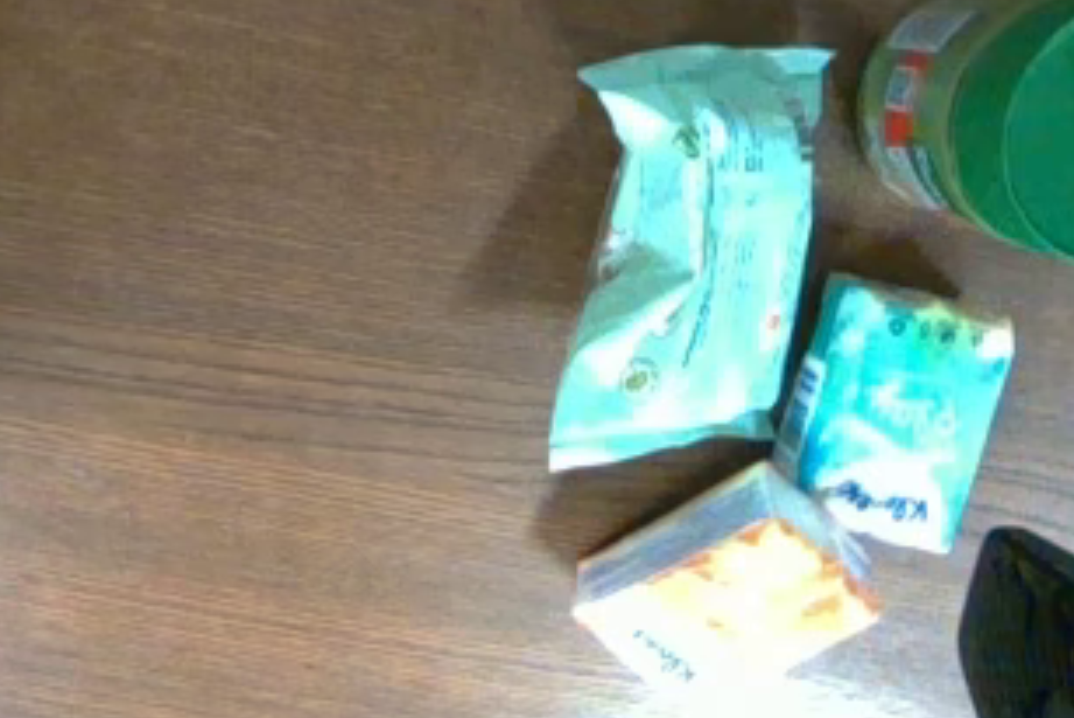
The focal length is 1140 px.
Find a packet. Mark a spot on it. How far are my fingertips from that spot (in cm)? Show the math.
Where the fingertips would meet: at (403, 601), depth ≈ 9.5 cm
Packet: at (669, 383), depth ≈ 31.7 cm
Ahead = object depth - fingertip depth = 31.7 - 9.5 = 22.2 cm
Right of the fingertips ≈ 7.2 cm
Down from the fingertips ≈ 1.8 cm
Total distance = sqrt(ahead^2 + right^2 + down^2) = sqrt(22.2^2 + 7.2^2 + 1.8^2) = 23.4 cm
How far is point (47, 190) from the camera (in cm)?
34.1
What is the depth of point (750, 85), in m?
0.31
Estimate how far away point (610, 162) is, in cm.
34.8
